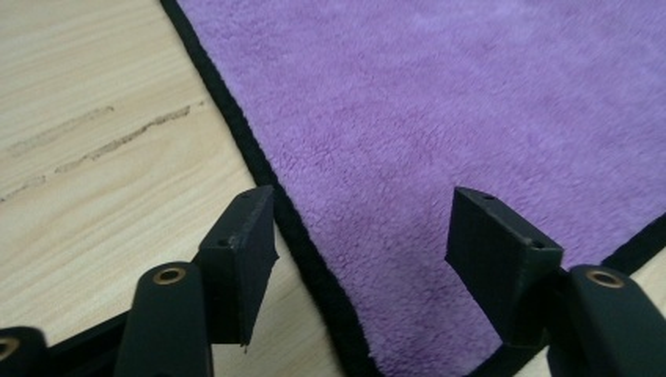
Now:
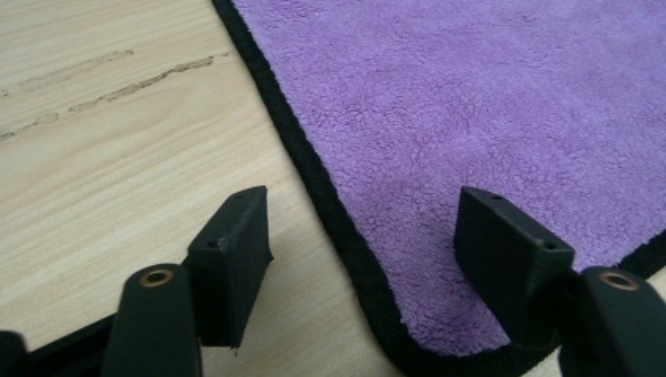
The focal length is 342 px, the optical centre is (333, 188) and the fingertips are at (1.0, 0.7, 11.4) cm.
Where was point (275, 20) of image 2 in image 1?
[246, 66]
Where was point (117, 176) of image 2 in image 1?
[103, 234]
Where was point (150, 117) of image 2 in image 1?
[132, 172]
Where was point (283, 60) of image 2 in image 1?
[255, 105]
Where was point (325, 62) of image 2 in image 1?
[295, 104]
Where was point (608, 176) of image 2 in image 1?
[564, 200]
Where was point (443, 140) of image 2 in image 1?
[407, 173]
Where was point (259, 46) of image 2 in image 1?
[232, 93]
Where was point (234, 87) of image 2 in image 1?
[211, 135]
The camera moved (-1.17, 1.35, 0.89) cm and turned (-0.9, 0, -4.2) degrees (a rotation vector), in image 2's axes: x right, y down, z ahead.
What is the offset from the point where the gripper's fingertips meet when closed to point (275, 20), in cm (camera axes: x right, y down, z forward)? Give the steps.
Match in image 1: (246, 66)
Lens distortion: small
Corrected for the turn = (246, 66) rotated by (0.9, 0, 4.2) degrees = (255, 54)
Shift in y = 54 - 20 = 34 px
Pixels from centre = 54 - 188 = -134 px
Depth = (focal length * move down - pixels from centre * move ahead) / shift = (342 * 1.35 - (-134) * 0.89) / 34 = (461.7 - (-119.26)) / 34 = 580.96 / 34 = 17.1 cm
Right of the camera = (x - centre x) * depth / focal length = (275 - 333) * 17.1 / 342 = -2.9 cm
Down from the camera = (y - centre y) * depth / focal length = (20 - 188) * 17.1 / 342 = -8.4 cm
From the fingertips = (right, down, depth) - fingertips = (-2.9, -8.4, 17.1) - (1.0, 0.7, 11.4) = (-3.9, -9.1, 5.7) cm
Between the fingers? no
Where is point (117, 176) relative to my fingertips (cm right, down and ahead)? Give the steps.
Match in image 1: (103, 234)
Lens distortion: small
Corrected for the turn = (103, 234) rotated by (0.9, 0, 4.2) degrees = (101, 212)
Shift in y = 212 - 176 = 36 px
Pixels from centre = 212 - 188 = 24 px
Depth = (focal length * move down - pixels from centre * move ahead) / shift = (342 * 1.35 - 24 * 0.89) / 36 = (461.7 - 21.36) / 36 = 440.34 / 36 = 12.2 cm
Right of the camera = (x - centre x) * depth / focal length = (117 - 333) * 12.2 / 342 = -7.7 cm
Down from the camera = (y - centre y) * depth / focal length = (176 - 188) * 12.2 / 342 = -0.4 cm
From the fingertips = (right, down, depth) - fingertips = (-7.7, -0.4, 12.2) - (1.0, 0.7, 11.4) = (-8.7, -1.1, 0.8) cm
Between the fingers? no
